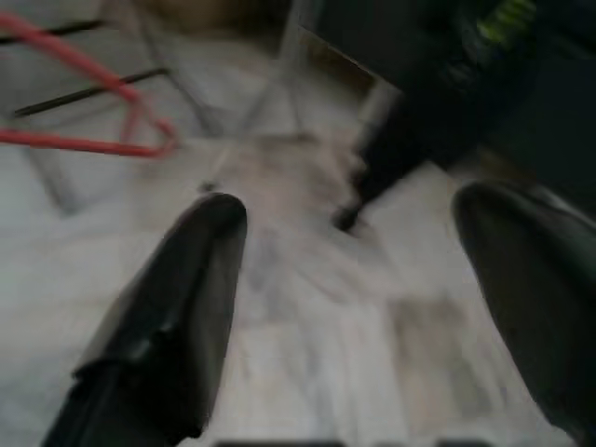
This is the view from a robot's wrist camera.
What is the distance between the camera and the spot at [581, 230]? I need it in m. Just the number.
0.070
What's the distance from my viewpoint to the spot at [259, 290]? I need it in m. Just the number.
0.869
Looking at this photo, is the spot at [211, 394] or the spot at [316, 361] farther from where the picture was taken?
spot at [316, 361]
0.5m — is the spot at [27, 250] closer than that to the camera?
No
